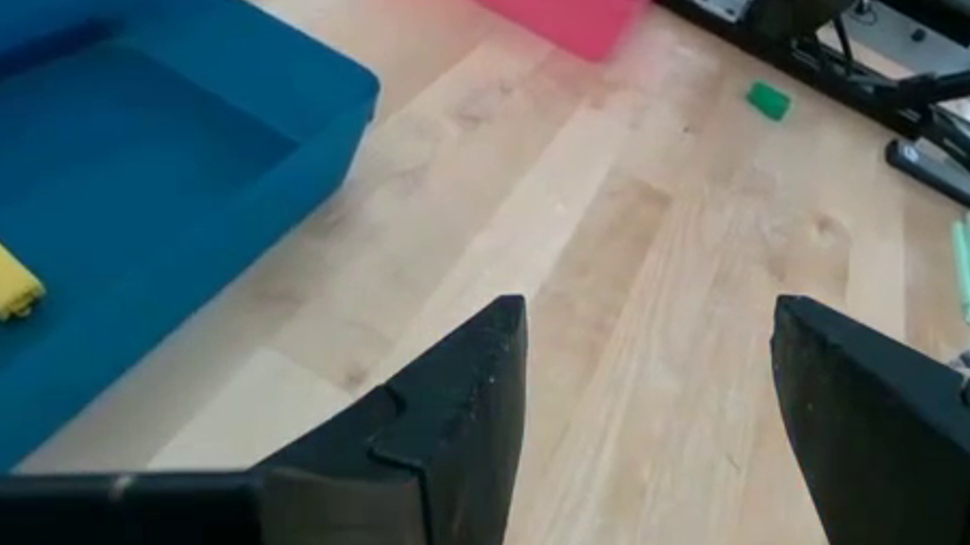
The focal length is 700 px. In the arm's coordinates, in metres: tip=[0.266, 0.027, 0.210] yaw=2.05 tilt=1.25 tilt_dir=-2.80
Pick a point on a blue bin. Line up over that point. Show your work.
Blue bin: at (126, 123)
Where the gripper would land: below the image
Offset right in the image: about -0.191 m
Offset up in the image: about 0.240 m
Image right, in the arm's axes = (cos(yaw), sin(yaw)) = (cos(2.05), sin(2.05)) = (-0.461, 0.887)
Image up, in the arm's axes = (-sin(yaw), cos(yaw)) = (-0.887, -0.461)
Move = offset right * image right + offset up * image up = -0.191 * (-0.461, 0.887) + 0.240 * (-0.887, -0.461) = (-0.125, -0.280) m
New position = tip + move = (0.266, 0.027) + (-0.125, -0.280) = (0.141, -0.253) m
Length of the move = sqrt((-0.125)^2 + (-0.280)^2) = 0.307 m
Lined up already (within 0.02 m)? 0.307 >= 0.02, so no
